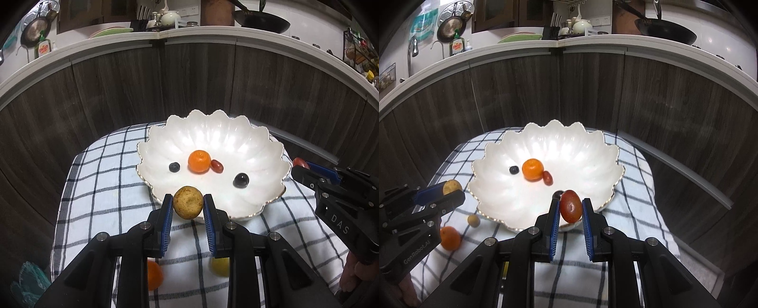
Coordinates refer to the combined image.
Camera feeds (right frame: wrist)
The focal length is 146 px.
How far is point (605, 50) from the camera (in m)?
0.425
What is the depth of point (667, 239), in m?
0.182
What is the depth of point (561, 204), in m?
0.115
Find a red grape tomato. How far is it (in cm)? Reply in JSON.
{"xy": [571, 207], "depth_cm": 11.0}
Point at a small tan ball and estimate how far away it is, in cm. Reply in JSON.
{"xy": [474, 220], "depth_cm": 20.5}
